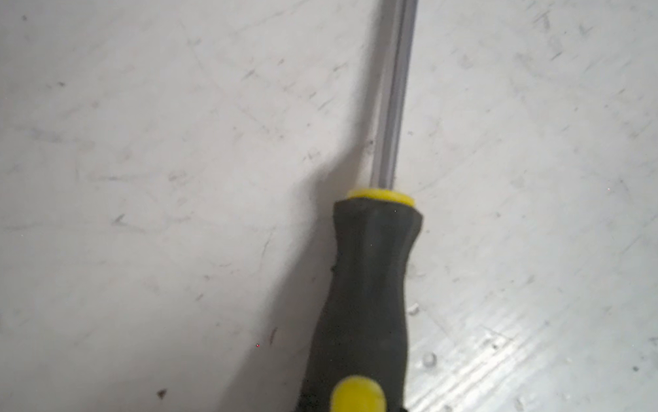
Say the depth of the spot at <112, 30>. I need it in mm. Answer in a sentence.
The camera depth at the spot at <112, 30> is 94mm.
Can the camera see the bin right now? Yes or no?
no
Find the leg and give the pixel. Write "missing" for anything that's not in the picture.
missing
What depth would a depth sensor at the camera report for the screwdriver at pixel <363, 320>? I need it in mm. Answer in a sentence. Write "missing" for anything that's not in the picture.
Seen from the camera, the screwdriver at pixel <363, 320> lies at a depth of 86mm.
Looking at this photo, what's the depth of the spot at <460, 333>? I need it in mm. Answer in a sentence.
Along the camera's viewing axis, the spot at <460, 333> is 107mm out.
